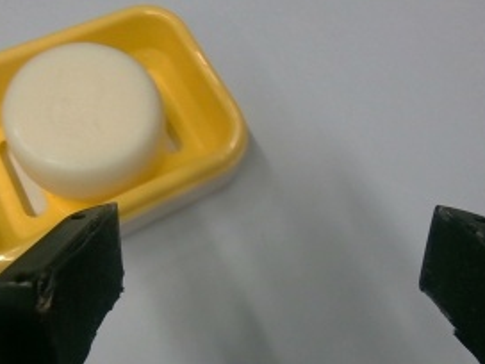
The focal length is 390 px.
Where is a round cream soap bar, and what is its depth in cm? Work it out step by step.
Pixel: (82, 106)
Edge pixels: (7, 142), (160, 98)
Span in the image = √((160 − 7)² + (142 − 98)²) = 159 px
Real span ≈ 6.2 cm
Depth = focal length × real span / span in the image = 390 × 6.2 / 159 = 15.2 cm
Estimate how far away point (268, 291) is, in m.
0.188
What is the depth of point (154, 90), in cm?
16.2
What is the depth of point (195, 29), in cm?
23.1
